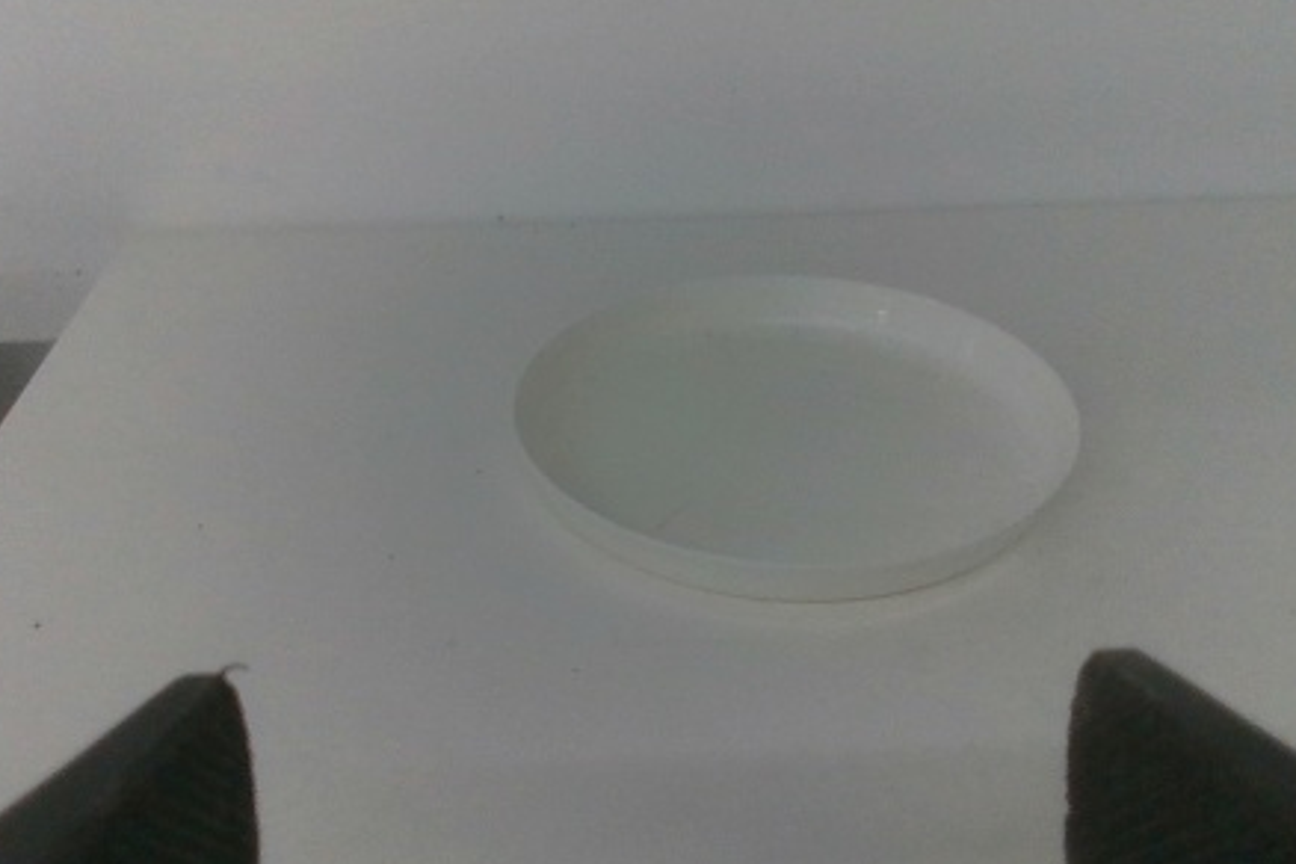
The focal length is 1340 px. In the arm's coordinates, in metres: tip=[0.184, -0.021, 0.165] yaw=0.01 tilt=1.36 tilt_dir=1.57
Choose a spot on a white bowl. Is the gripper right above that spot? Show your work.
White bowl: at (797, 433)
Spot straight below the gripper: below the image
Gap right in the image ≈ 0.063 m
Gap up in the image ≈ 0.298 m
Image right, in the arm's axes = (cos(yaw), sin(yaw)) = (cos(0.01), sin(0.01)) = (1.000, 0.010)
Image up, in the arm's axes = (-sin(yaw), cos(yaw)) = (-0.010, 1.000)
Move = gap right × image right + gap up × image up = 0.063 × (1.000, 0.010) + 0.298 × (-0.010, 1.000) = (0.060, 0.299) m
Goal = tip + move = (0.184, -0.021) + (0.060, 0.299) = (0.244, 0.278) m
Distance to move = √(0.060² + 0.299²) = 0.305 m
Lined up (within 0.02 m)? 0.305 ≥ 0.02, so no
